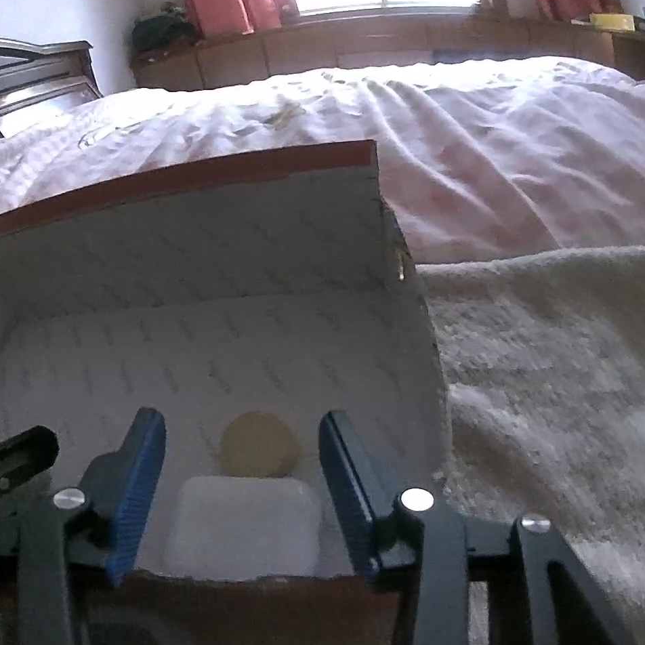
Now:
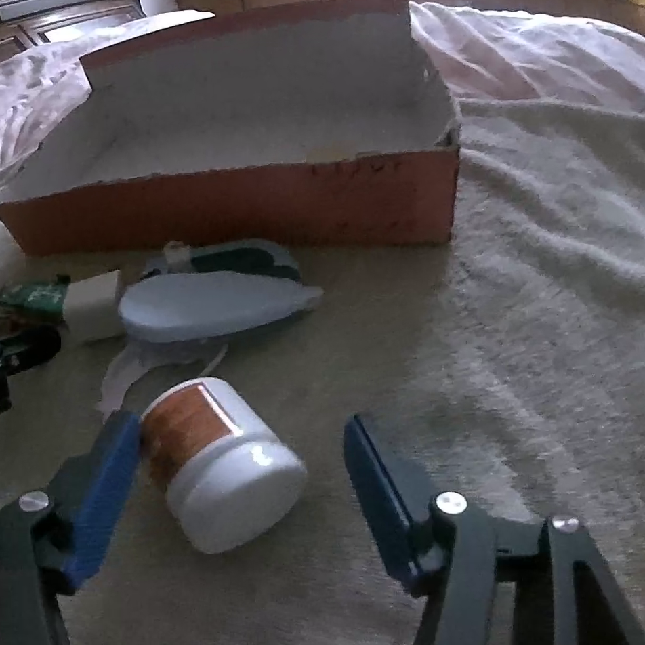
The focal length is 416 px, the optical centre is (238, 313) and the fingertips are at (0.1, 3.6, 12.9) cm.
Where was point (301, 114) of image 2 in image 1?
[234, 303]
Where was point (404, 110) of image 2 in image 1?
[371, 296]
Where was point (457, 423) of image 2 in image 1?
out of view
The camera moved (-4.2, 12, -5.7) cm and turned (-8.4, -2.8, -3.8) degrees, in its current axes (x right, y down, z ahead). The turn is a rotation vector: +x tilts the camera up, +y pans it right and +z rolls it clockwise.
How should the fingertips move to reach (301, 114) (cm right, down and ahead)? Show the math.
In image 1: (234, 303)
Lens distortion: too large to triangulate
Depth by eye ≈ 29.4 cm
Right of the camera ≈ 4.9 cm
Down from the camera ≈ -15.4 cm
Offset = (right, down, depth) - fingertips = (4.9, -15.4, 29.4) - (0.1, 3.6, 12.9) = (4.8, -19.0, 16.5) cm
Between the fingers? no
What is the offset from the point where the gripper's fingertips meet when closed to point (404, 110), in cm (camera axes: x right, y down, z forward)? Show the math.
In image 1: (371, 296)
Lens distortion: too large to triangulate
Depth by eye ≈ 26.8 cm
Right of the camera ≈ 12.5 cm
Down from the camera ≈ -15.3 cm
Offset = (right, down, depth) - fingertips = (12.5, -15.3, 26.8) - (0.1, 3.6, 12.9) = (12.4, -18.9, 13.9) cm
Between the fingers? no
